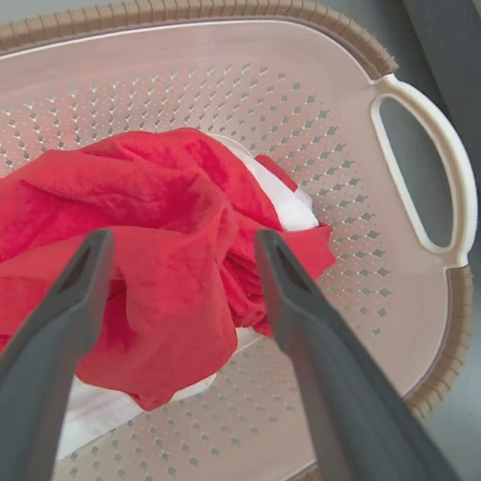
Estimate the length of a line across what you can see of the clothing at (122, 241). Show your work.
True span ≈ 14.8 cm
Edges: (104, 387), (137, 132)
Apparent span = √((137 − 104)² + (387 − 132)²) = 257 px
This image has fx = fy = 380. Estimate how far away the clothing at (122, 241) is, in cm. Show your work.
Depth = focal length × true span ÷ apparent span = 380 × 14.8 ÷ 257 = 21.9 cm
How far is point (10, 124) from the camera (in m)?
0.216
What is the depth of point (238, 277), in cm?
24.0
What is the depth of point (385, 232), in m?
0.244
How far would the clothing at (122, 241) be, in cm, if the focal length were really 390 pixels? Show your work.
Depth = focal length × true span ÷ apparent span = 390 × 14.8 ÷ 257 = 22.5 cm
